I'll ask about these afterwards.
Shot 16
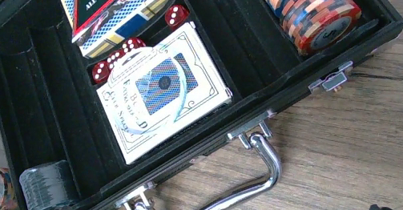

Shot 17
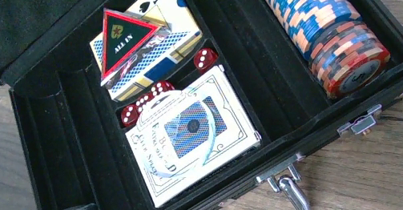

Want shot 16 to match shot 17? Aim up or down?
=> Up.
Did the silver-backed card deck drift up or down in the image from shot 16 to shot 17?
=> Down.
